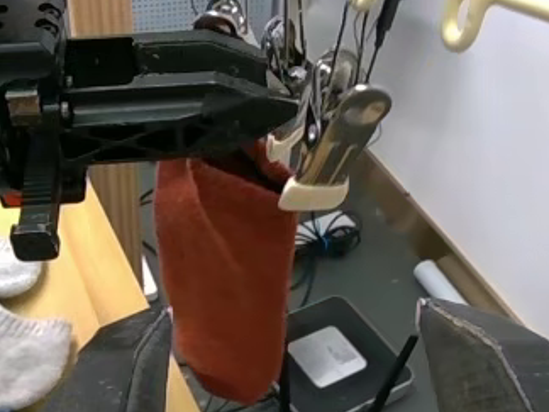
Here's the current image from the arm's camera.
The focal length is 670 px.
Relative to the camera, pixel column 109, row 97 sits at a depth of 204 millimeters.
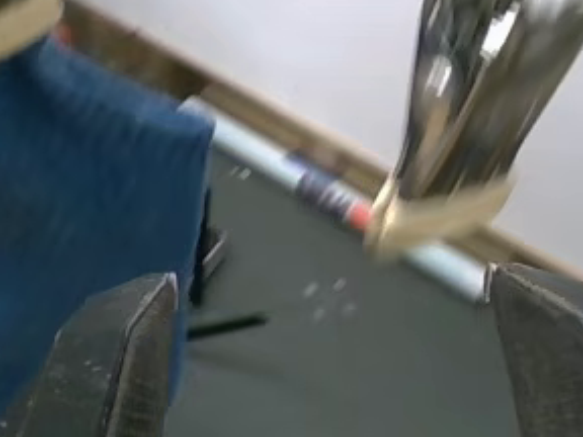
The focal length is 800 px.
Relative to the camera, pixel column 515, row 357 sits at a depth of 96 millimeters.
